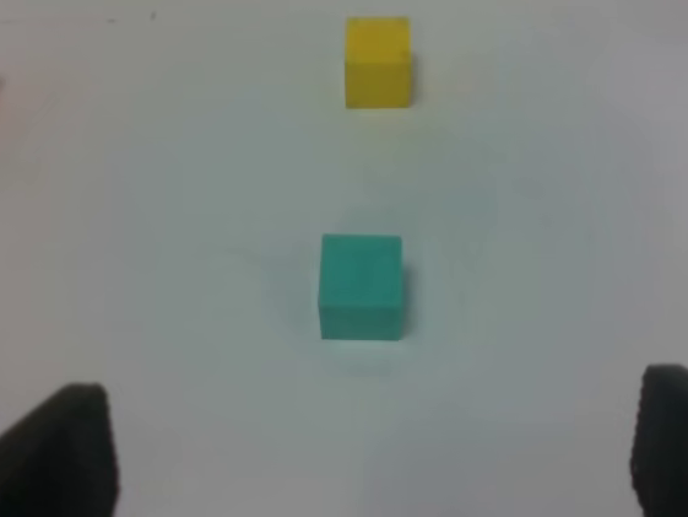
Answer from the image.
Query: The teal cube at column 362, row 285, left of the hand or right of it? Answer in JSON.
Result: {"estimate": "right"}
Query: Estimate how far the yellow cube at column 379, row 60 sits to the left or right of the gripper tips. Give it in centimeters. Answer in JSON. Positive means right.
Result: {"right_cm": 3.0}
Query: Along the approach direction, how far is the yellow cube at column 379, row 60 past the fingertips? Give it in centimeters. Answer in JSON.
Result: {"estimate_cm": 34.8}
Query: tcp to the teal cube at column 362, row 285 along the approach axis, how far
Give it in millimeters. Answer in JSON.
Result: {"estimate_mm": 220}
